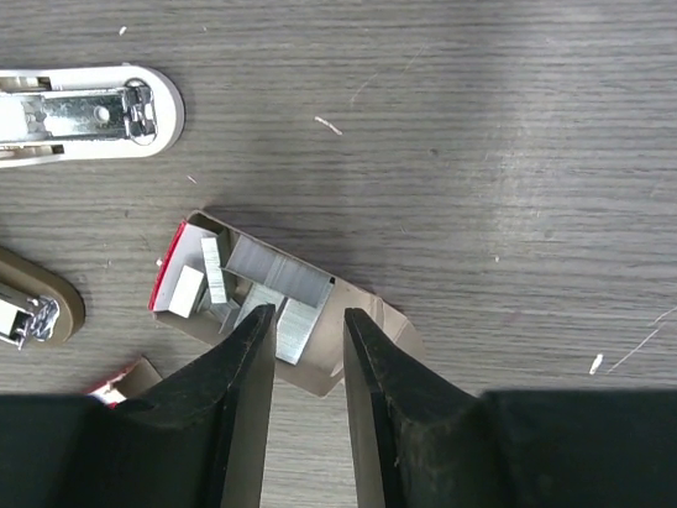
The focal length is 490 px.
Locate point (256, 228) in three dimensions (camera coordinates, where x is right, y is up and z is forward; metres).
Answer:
(-0.028, 0.009, 0.163)

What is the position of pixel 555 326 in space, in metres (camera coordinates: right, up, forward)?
(0.075, -0.025, 0.170)

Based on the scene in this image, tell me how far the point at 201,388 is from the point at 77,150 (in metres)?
0.104

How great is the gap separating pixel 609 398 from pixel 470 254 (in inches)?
5.14

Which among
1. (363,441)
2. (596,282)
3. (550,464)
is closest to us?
(550,464)

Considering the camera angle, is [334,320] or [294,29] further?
[334,320]

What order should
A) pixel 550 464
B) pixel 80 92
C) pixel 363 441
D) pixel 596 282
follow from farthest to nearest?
pixel 596 282
pixel 80 92
pixel 363 441
pixel 550 464

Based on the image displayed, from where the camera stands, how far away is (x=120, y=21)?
0.146 m

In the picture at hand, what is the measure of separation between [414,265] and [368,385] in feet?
0.275

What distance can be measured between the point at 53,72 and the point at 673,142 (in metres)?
0.188

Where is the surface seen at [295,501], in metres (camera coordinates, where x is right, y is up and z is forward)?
(-0.018, -0.104, 0.202)

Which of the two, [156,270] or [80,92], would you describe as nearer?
[80,92]

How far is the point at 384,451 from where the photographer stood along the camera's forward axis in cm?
6.3

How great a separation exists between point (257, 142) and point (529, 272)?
99 mm

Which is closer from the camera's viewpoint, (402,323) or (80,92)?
(80,92)

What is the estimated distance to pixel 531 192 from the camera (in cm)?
15.6

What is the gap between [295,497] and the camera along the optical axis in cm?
20.1

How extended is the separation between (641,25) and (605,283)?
0.256 feet

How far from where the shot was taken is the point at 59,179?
0.535ft

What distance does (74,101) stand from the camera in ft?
0.467

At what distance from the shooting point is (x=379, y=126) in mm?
152

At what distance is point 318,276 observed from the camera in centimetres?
16.5

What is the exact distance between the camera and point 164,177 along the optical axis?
0.161 m
